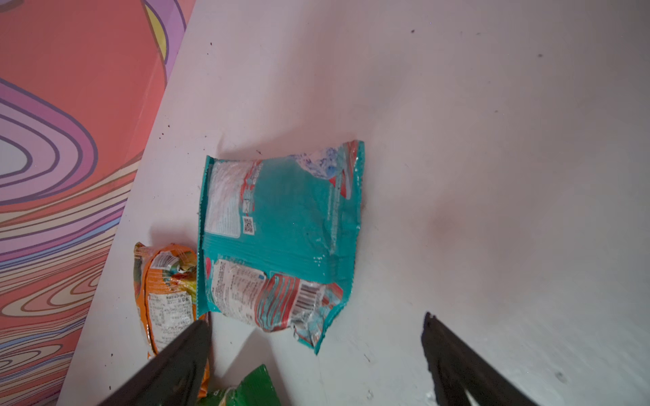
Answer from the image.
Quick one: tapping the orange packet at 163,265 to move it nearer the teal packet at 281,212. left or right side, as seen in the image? Left
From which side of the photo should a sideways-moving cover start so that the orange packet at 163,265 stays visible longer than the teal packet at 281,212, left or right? Right
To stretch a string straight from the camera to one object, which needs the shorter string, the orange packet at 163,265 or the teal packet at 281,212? The teal packet
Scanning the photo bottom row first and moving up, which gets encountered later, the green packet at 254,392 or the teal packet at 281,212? The teal packet
